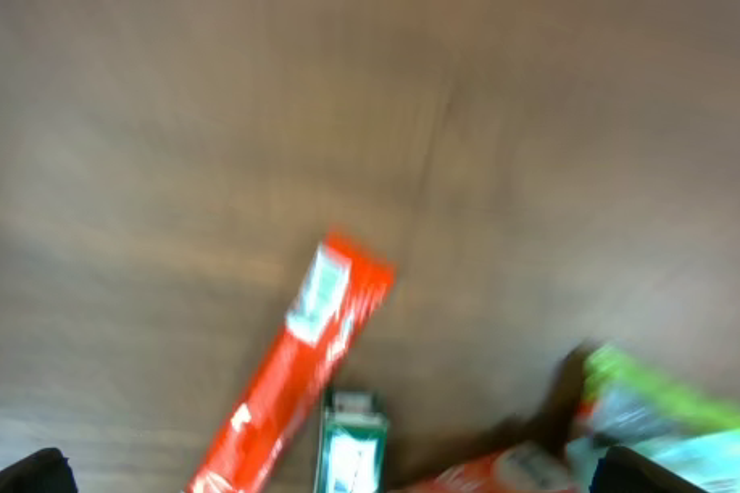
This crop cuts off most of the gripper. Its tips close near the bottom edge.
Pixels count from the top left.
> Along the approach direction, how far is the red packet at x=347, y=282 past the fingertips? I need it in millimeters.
roughly 123 mm
